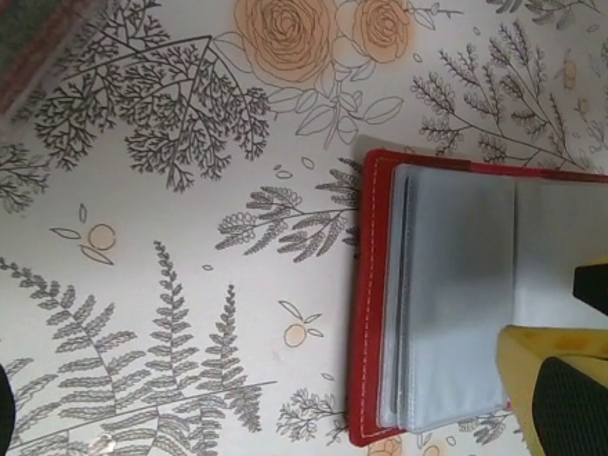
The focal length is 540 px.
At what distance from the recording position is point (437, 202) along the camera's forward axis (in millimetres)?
203

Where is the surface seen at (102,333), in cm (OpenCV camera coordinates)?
(-5.6, 2.9, 14.8)

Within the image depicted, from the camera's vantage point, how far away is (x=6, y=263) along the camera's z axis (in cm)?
13.2

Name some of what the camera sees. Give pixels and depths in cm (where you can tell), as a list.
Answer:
- floral table [160, 270]: 15.6 cm
- clear box [22, 7]

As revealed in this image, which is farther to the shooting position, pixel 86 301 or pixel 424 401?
pixel 424 401

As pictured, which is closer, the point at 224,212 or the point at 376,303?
the point at 224,212

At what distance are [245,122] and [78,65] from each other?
0.173 feet

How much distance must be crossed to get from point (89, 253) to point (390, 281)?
0.341 feet

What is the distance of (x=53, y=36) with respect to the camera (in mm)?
127

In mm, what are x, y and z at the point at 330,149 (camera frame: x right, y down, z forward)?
(9, -27, 187)

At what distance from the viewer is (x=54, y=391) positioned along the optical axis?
5.58 inches

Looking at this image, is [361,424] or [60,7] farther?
[361,424]

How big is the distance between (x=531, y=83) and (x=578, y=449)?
0.198m

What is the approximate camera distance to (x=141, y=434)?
157mm

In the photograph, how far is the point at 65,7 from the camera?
12.5 cm

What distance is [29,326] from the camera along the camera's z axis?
0.449 ft

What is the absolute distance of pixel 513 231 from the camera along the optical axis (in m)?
0.228

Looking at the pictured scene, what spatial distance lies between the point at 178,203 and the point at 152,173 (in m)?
0.012
